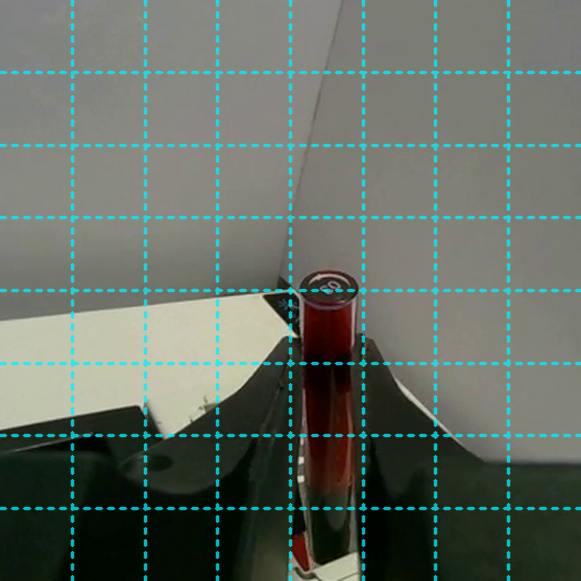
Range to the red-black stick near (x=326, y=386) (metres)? Around 0.148 m.
